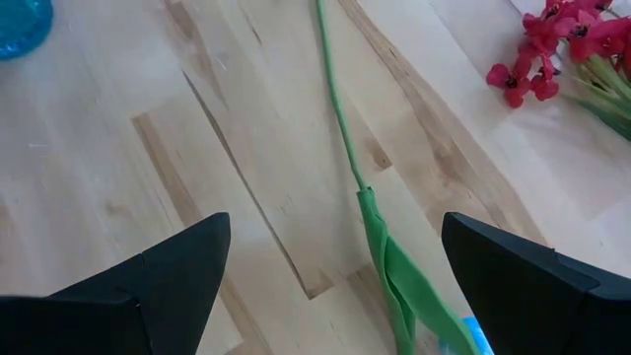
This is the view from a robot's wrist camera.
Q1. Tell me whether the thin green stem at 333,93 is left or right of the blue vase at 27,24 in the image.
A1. right

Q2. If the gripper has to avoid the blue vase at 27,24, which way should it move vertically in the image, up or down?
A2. down

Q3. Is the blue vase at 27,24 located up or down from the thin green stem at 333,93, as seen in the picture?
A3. up

